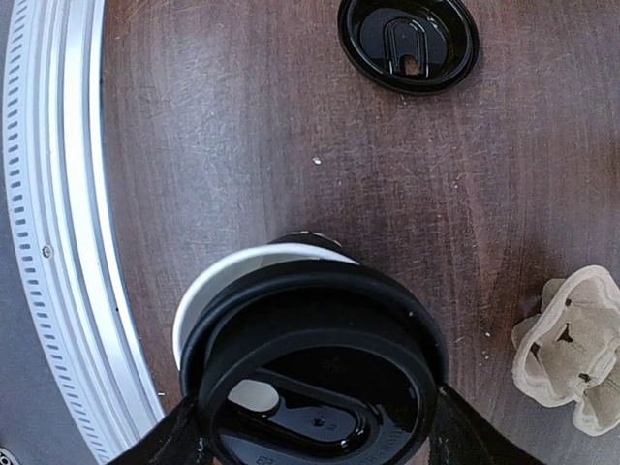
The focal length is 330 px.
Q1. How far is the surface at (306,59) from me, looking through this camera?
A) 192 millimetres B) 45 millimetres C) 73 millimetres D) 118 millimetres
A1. A

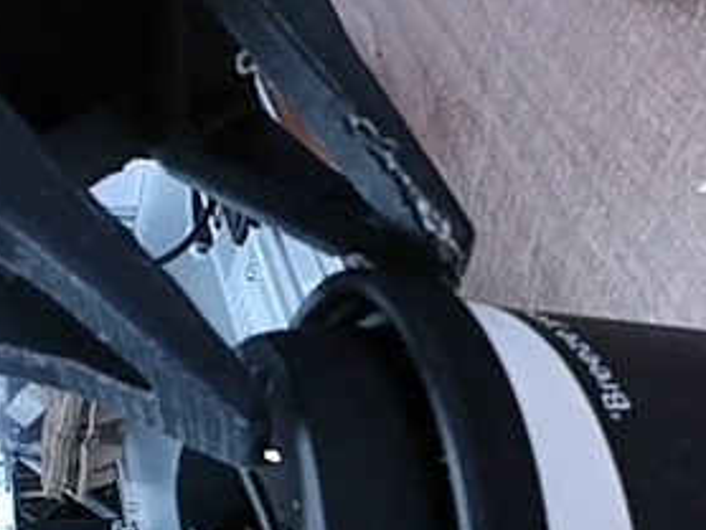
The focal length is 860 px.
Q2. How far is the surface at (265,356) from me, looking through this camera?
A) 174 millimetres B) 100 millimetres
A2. B

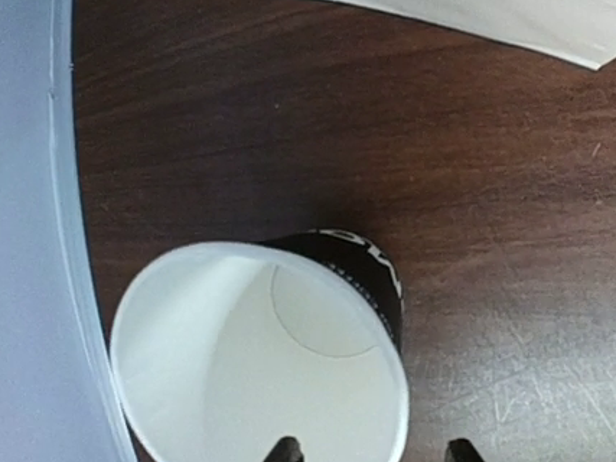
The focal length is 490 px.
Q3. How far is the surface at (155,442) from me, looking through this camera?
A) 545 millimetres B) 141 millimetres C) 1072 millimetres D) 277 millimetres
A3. B

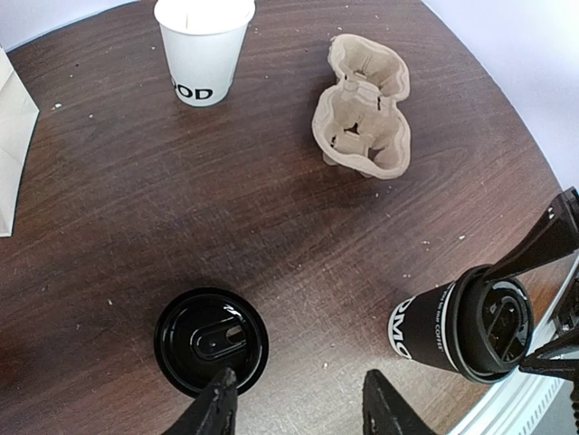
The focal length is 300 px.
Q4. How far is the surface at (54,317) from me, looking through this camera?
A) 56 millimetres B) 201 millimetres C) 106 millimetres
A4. B

